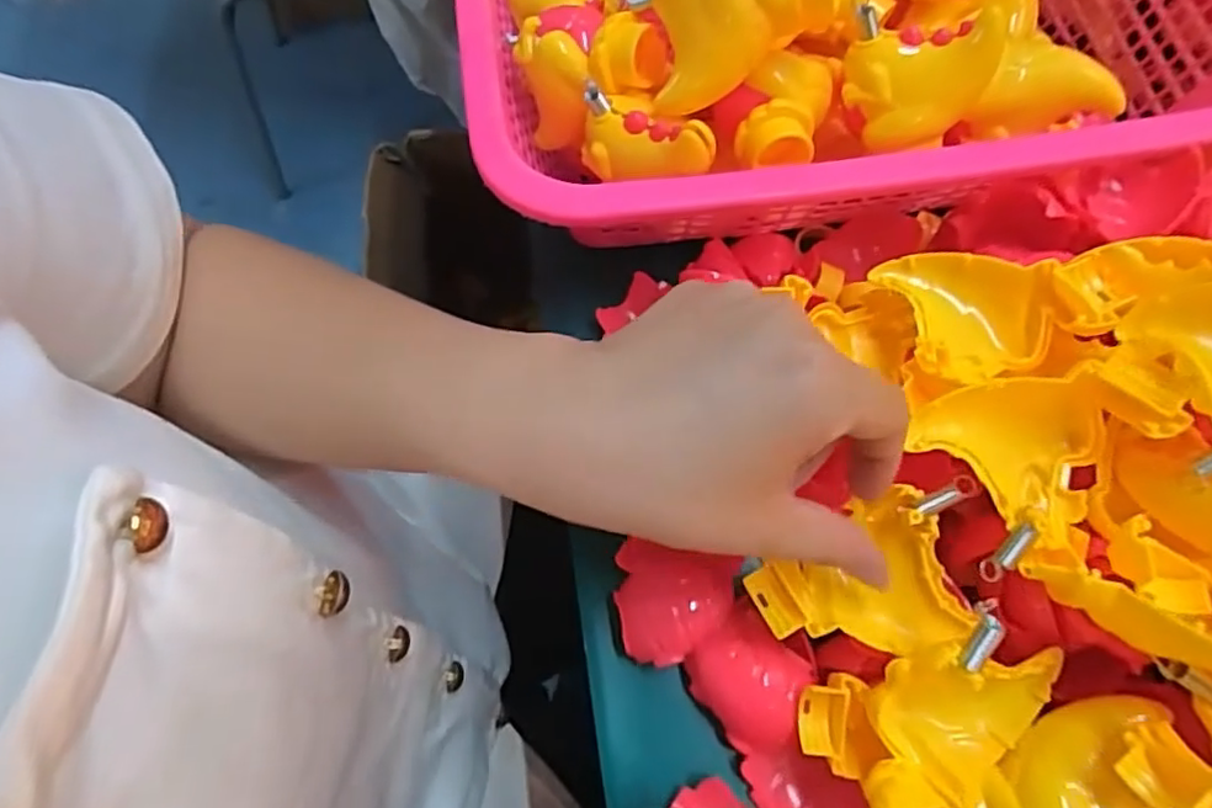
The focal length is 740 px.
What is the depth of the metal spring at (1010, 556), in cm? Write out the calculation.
Endpoints: (1035, 526), (982, 580)
Actual span ≈ 2.4 cm
Apparent span = √((1035 - 982)² + (580 - 526)²) = 76 px
Depth = focal length × actual span / apparent span = 740 × 2.4 / 76 = 23.4 cm
